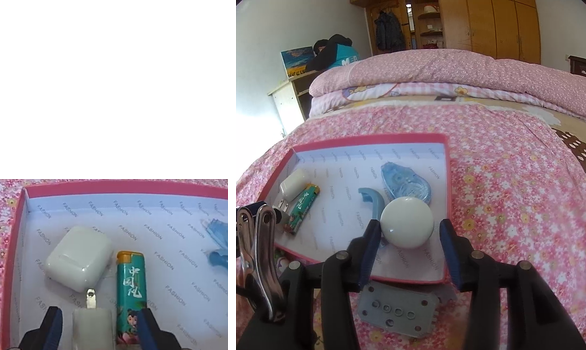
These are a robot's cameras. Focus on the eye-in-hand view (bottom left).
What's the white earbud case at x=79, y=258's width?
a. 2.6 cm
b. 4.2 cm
b
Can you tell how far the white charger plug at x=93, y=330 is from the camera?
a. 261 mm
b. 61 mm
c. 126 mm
c
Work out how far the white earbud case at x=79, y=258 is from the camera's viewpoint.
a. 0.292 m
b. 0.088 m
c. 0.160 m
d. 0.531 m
c
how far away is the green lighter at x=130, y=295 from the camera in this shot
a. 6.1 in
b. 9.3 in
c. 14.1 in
a
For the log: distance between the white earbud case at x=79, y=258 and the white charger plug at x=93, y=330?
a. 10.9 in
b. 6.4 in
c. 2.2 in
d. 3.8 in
c
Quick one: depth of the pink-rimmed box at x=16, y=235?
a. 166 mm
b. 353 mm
a
